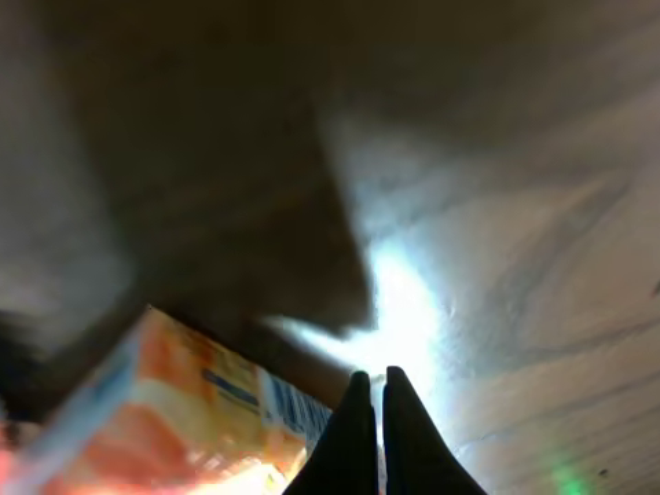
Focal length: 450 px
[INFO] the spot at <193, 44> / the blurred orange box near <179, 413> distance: 65 mm
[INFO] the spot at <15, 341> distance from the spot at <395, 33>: 99 mm
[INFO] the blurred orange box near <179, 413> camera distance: 85 mm
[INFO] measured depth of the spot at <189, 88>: 79 mm
